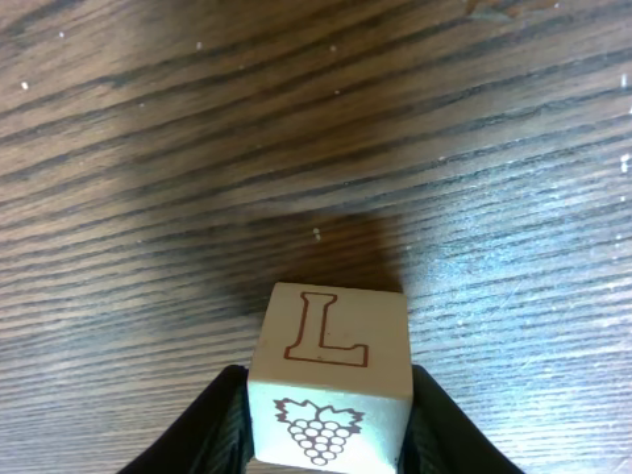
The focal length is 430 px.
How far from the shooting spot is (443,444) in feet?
0.204

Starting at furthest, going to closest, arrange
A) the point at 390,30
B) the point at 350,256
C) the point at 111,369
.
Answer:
1. the point at 111,369
2. the point at 350,256
3. the point at 390,30

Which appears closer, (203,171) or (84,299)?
(203,171)

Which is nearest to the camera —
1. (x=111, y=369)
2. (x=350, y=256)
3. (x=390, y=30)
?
(x=390, y=30)

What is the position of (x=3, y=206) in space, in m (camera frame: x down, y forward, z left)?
(-0.007, 0.101, 0.075)

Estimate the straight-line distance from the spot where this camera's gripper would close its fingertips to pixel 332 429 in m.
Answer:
0.013

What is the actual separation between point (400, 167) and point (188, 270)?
57mm

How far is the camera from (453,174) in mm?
82

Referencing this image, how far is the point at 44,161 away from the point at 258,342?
6.1 cm

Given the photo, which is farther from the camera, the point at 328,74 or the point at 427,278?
the point at 427,278

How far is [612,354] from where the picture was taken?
103 mm

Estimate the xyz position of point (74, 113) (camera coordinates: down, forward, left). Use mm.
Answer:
(-25, 85, 49)

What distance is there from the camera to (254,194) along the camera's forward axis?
0.297ft

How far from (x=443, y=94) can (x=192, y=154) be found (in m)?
0.050

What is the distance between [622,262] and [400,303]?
4.6 centimetres

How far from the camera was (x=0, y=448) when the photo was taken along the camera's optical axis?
0.568 ft

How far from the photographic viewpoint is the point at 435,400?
75mm

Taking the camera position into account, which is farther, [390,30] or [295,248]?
[295,248]

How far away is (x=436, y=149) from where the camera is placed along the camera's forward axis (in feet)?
0.263

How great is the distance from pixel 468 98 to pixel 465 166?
0.013 metres

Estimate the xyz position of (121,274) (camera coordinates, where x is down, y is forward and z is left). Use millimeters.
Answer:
(10, 109, 50)

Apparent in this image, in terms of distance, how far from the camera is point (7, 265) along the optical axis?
0.112 metres

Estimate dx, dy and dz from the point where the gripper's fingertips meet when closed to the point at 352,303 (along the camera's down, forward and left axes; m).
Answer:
(-0.019, 0.001, -0.010)

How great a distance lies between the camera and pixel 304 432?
0.085 meters

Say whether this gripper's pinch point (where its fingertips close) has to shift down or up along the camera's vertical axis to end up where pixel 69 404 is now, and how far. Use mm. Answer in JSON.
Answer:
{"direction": "down", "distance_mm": 25}

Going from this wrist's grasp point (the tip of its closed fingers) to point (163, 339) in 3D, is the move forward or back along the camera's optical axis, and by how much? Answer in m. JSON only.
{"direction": "forward", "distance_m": 0.026}

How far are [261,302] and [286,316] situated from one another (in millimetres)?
17
